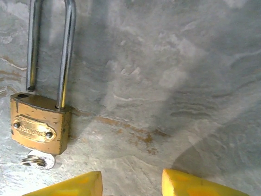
### Could you work out how far sideways the hand must move to line up with the padlock near (40,127)? I need it in m.
left: 0.046 m

### Could you work out how far sideways the hand must move to line up with the key near (38,161)? I need it in m.
left: 0.058 m

### The padlock near (40,127) — how far ahead of the fingertips along the approach axis? I need it in m.
around 0.007 m

### What's the end-effector-frame vertical offset between the gripper's line and the padlock near (40,127)? I need it in m.
up: 0.027 m

### In the direction the gripper is pointing, how far off is the key near (38,161)? I need it in m.
around 0.018 m

